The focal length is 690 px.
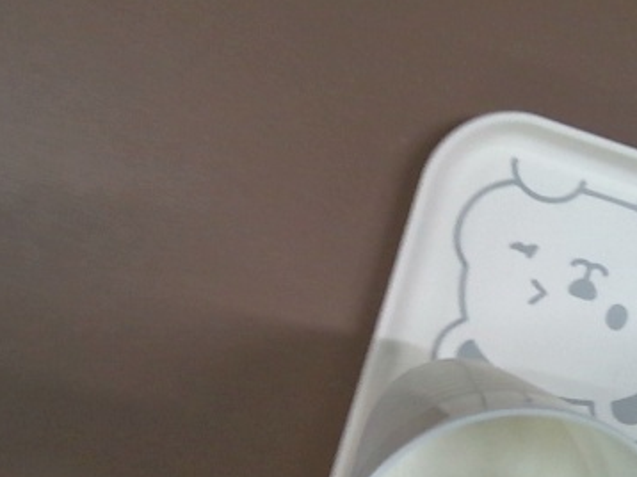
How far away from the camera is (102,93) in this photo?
25.5 centimetres

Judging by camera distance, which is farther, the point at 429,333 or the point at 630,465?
the point at 429,333

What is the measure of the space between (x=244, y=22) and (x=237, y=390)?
131 mm

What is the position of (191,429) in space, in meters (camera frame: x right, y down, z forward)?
(-0.045, 0.069, 0.248)

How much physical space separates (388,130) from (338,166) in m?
0.022

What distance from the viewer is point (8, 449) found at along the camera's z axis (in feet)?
0.819

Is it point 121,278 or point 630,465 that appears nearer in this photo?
point 630,465

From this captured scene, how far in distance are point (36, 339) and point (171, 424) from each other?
0.056 metres

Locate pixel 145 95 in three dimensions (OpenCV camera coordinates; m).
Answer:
(-0.060, -0.050, 0.254)

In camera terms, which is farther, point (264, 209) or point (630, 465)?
point (264, 209)

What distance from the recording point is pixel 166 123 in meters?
0.254

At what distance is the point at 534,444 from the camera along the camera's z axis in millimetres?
213

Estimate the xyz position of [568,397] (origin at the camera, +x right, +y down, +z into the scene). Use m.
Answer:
(0.091, 0.058, 0.241)

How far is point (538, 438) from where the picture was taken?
212mm

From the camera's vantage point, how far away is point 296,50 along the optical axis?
254 mm

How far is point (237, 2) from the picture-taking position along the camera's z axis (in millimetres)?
255

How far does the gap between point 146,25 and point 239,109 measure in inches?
1.69

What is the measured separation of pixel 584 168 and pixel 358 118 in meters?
0.083

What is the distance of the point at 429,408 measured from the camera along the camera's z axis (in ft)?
0.532

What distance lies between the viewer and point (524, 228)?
24.4 cm

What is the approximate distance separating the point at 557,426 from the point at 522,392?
39 mm
